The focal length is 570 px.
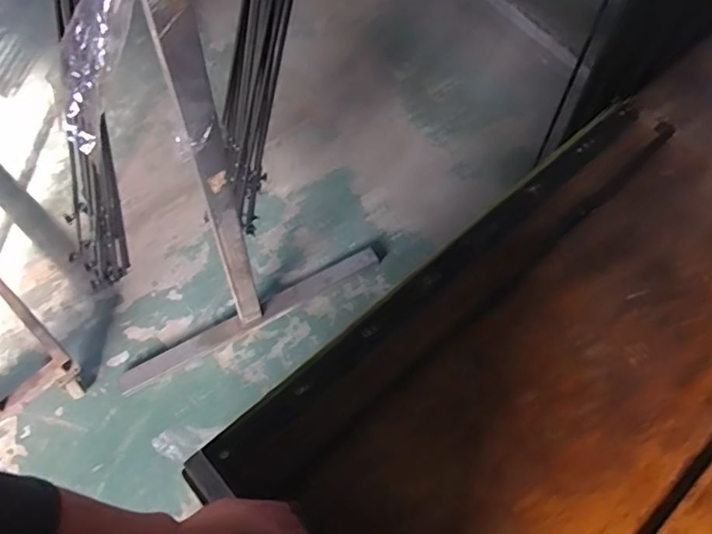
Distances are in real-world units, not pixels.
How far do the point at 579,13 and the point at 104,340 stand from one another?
1.94m

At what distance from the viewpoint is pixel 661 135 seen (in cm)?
97.3

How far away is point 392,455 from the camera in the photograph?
0.70 m

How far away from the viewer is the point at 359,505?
67.2 cm

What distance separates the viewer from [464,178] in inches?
71.22

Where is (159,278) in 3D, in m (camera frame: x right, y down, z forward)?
(-0.568, 0.032, 1.623)

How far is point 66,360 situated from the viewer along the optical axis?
135.9 cm

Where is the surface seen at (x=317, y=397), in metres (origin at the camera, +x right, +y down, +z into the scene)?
(-0.050, 0.167, 0.724)

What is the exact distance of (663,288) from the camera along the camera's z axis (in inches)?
33.14

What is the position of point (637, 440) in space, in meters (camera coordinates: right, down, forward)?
(0.355, 0.219, 0.736)

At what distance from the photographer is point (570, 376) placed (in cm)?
76.5

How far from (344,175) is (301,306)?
1.492 ft

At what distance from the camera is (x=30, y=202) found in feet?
5.56

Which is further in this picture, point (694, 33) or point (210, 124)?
point (694, 33)

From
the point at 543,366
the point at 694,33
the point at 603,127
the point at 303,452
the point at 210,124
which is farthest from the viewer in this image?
the point at 694,33

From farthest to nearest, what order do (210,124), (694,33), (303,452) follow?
(694,33) → (210,124) → (303,452)

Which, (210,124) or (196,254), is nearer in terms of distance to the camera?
(210,124)

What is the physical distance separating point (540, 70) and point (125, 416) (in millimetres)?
1737

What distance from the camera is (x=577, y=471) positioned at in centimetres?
71.1

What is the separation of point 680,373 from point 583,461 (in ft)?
0.63

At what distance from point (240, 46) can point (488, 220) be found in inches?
23.02

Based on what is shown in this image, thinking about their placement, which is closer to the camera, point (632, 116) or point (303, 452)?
point (303, 452)

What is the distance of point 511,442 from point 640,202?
44.9 cm
